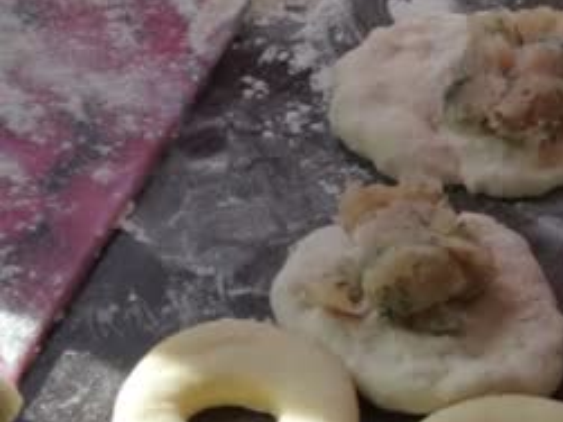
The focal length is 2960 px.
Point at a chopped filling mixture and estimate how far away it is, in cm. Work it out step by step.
Position in the image: (404, 259)
Endpoints: (342, 225), (490, 279)
Size in pixels = sqrt((490 - 342)^2 + (279 - 225)^2) = 158 px
Actual size ≈ 5.0 cm
Distance = focal length * actual size / size in pixels = 2960 * 5.0 / 158 = 93.7 cm
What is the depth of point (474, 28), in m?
1.02
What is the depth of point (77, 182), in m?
0.98
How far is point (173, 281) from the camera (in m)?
0.94
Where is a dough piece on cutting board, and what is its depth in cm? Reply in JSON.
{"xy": [483, 99], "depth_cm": 100.4}
